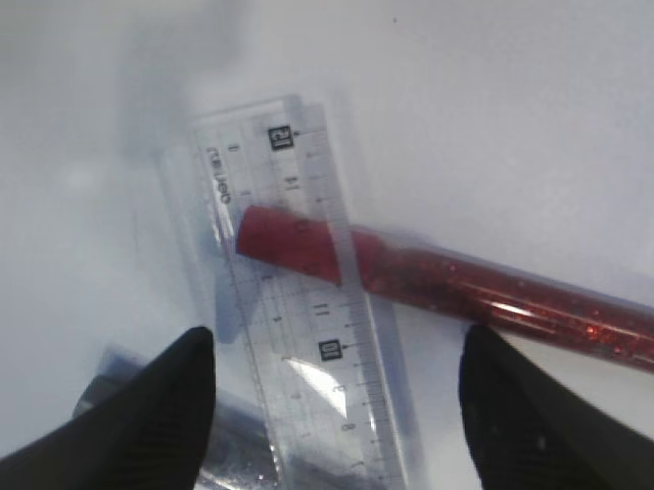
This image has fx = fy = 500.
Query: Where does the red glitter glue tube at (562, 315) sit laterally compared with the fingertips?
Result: 5.3 cm right
